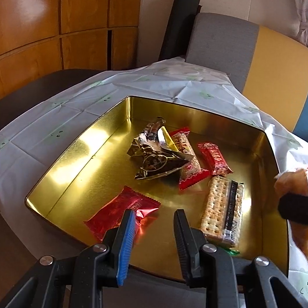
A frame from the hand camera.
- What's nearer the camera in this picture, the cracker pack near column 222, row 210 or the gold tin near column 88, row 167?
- the cracker pack
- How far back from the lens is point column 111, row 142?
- 29.8 centimeters
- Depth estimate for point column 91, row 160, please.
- 26.4 centimeters
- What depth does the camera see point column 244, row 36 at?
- 73.4 centimeters
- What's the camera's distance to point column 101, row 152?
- 27.9 centimeters
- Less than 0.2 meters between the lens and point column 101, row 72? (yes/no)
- no
